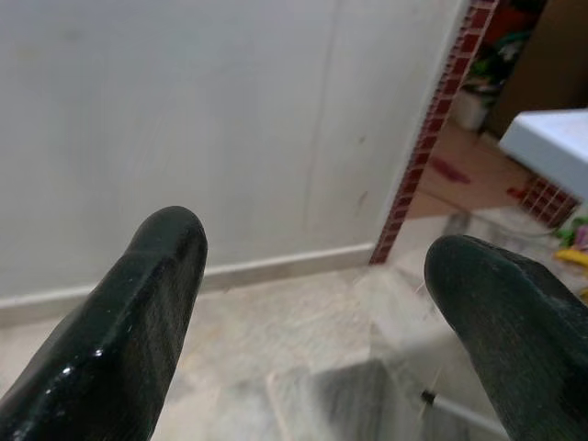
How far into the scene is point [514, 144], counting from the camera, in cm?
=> Roughly 51.1 cm.
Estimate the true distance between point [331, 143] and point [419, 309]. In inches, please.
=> Roughly 24.0 in.
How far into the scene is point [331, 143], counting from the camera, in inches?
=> Roughly 36.1 in.
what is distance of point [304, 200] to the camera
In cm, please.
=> Roughly 100.4 cm.
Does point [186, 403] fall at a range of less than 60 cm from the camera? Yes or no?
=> No.
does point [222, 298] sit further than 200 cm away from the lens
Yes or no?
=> No.
